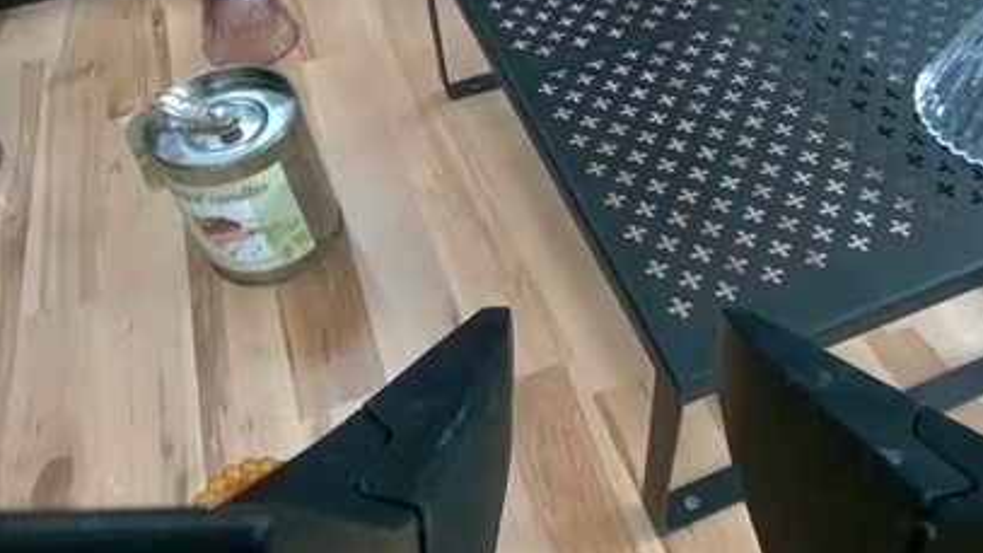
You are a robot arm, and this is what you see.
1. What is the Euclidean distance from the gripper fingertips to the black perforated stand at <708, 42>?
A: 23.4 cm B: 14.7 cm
A
